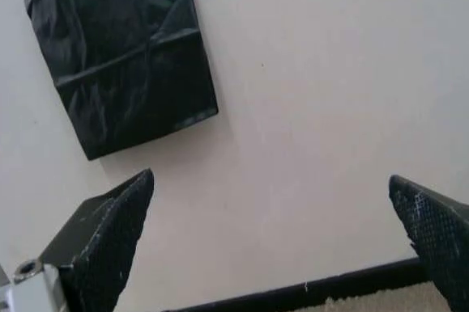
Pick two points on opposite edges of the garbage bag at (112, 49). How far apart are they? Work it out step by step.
Physical size ≈ 29.2 cm
Edge pixels: (50, 70), (197, 23)
Apparent size = √((197 - 50)² + (70 - 23)²) = 154 px
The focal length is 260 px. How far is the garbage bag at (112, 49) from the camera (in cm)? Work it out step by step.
Distance from the camera = focal length × physical size / apparent size = 260 × 29.2 / 154 = 49.3 cm
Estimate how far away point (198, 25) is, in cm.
46.2
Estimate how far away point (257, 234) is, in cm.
60.7
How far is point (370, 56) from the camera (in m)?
0.466
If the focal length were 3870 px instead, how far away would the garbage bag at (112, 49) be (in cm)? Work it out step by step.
Distance from the camera = focal length × physical size / apparent size = 3870 × 29.2 / 154 = 733.8 cm
